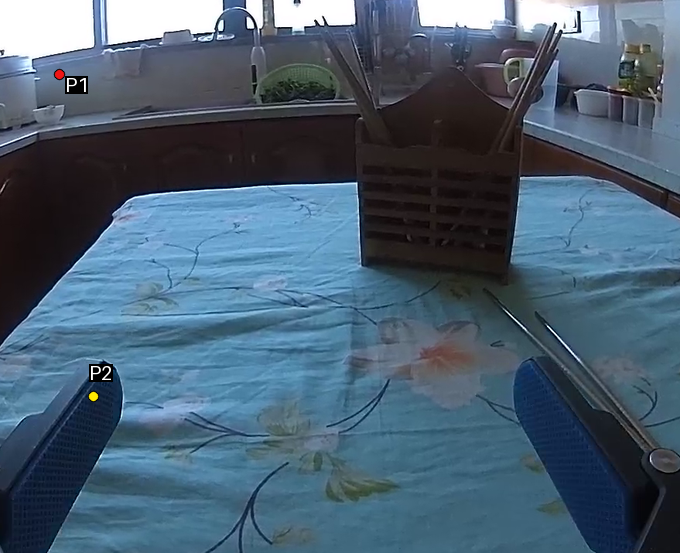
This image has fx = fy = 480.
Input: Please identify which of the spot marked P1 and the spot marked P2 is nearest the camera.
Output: The spot marked P2.
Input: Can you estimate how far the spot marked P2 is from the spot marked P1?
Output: 2302 millimeters.
